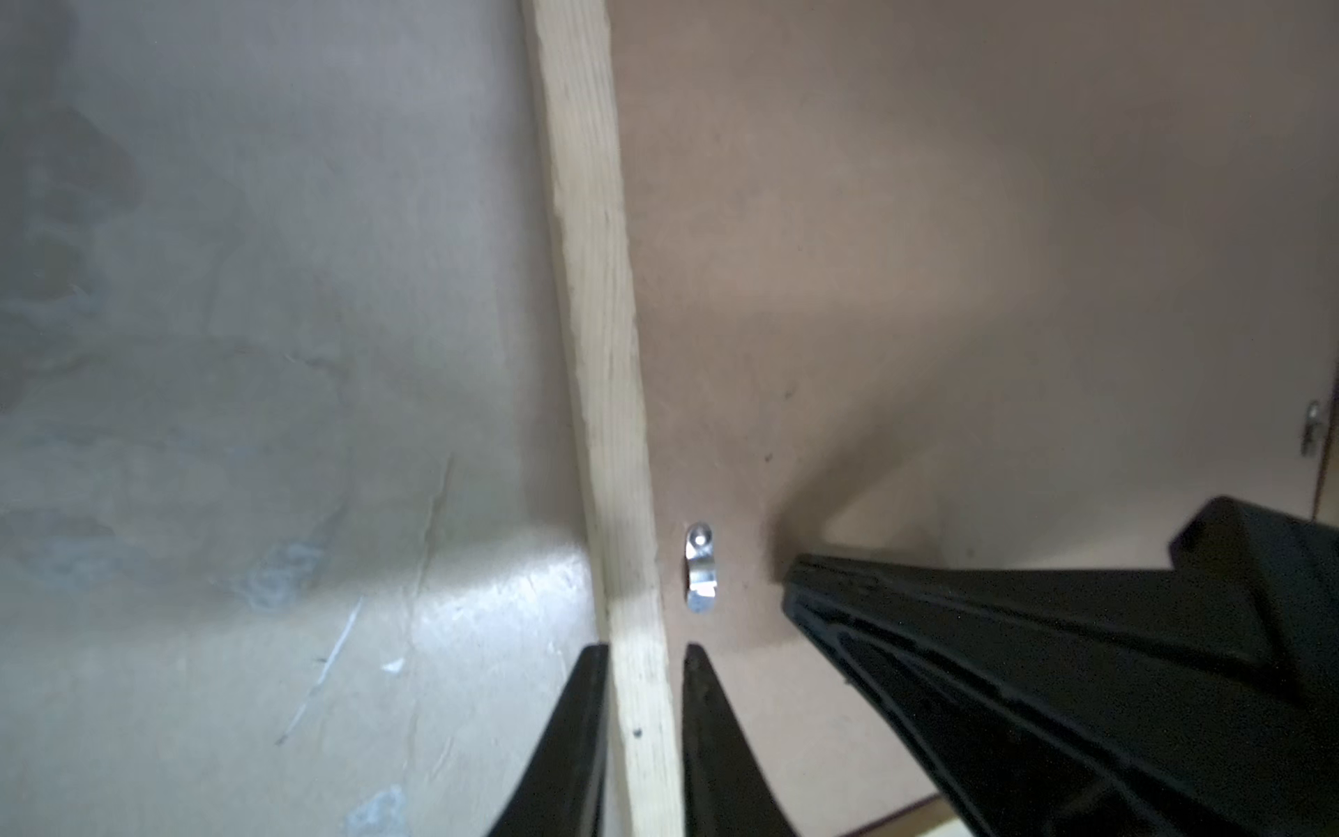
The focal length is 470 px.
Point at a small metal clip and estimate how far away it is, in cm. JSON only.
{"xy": [699, 547], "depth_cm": 13.0}
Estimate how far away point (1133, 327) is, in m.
0.17
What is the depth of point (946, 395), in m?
0.14
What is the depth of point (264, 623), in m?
0.11
